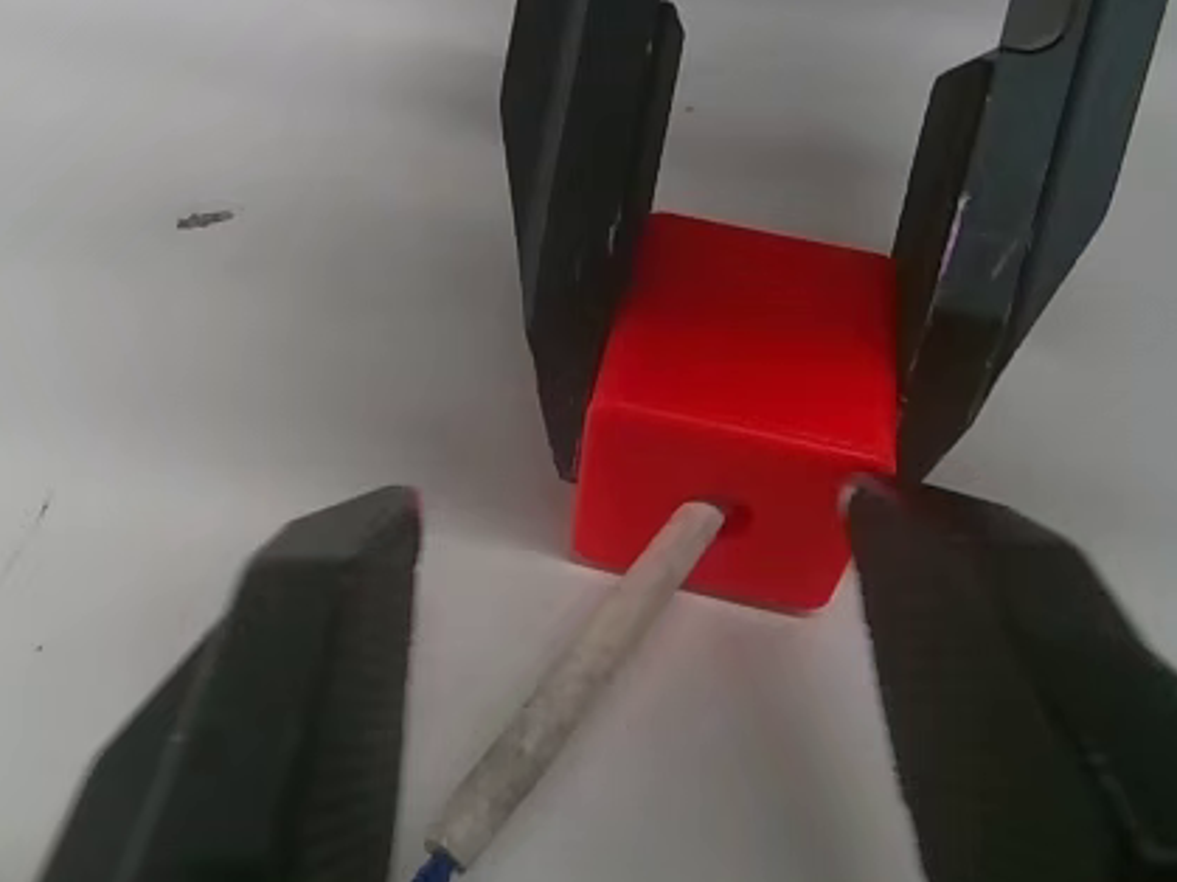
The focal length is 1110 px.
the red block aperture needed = 28 mm.
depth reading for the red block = 104 mm.
